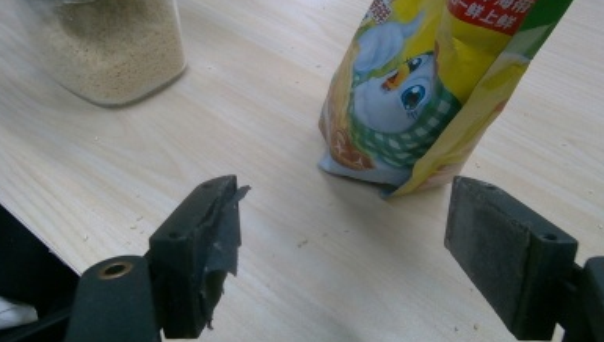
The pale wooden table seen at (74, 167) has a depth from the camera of 18.5 cm.
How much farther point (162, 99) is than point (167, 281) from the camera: 15.4 cm.
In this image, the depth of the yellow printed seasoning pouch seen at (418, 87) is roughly 12.0 cm.
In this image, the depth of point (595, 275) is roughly 6.1 cm.
